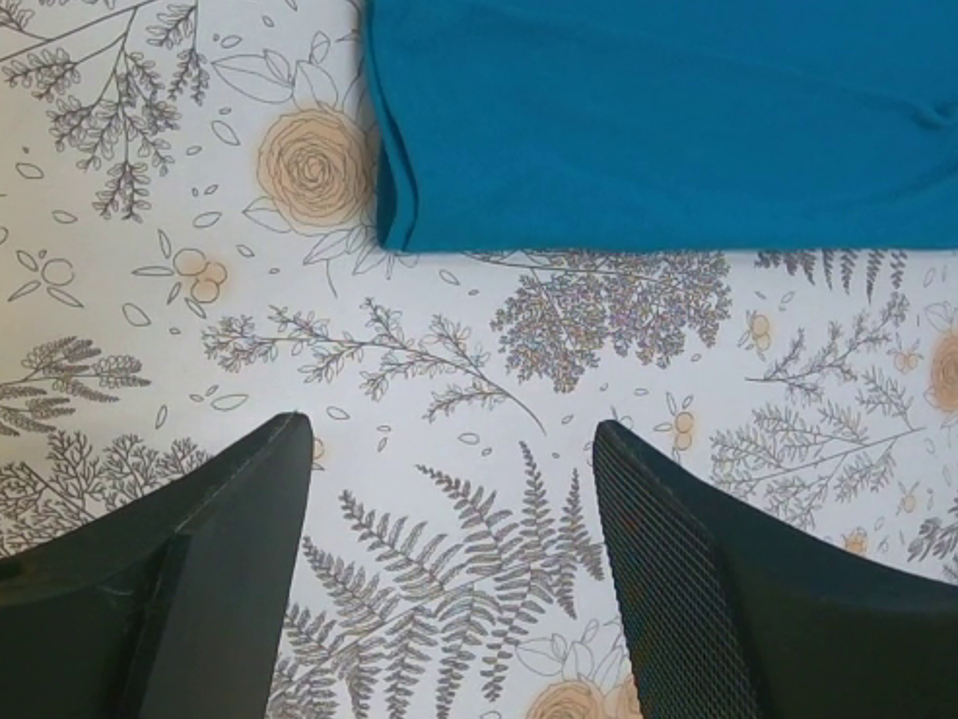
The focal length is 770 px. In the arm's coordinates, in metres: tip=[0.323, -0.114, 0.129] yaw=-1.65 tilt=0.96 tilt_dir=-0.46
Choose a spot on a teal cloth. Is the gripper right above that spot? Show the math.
Teal cloth: at (620, 57)
Where the gripper would land: (286, 392)
Offset right in the picture ≈ 0.129 m
Offset up in the picture ≈ 0.129 m
Picture right, in the arm's axes = (cos(yaw), sin(yaw)) = (cos(-1.65), sin(-1.65)) = (-0.079, -0.997)
Picture up, in the arm's axes = (-sin(yaw), cos(yaw)) = (0.997, -0.079)
Move = offset right · picture right + offset up · picture up = 0.129 · (-0.079, -0.997) + 0.129 · (0.997, -0.079) = (0.118, -0.139) m
Goal = tip + move = (0.323, -0.114) + (0.118, -0.139) = (0.441, -0.253) m
Distance to move = √(0.118² + (-0.139)²) = 0.182 m
Lined up (within 0.02 m)? 0.182 ≥ 0.02, so no
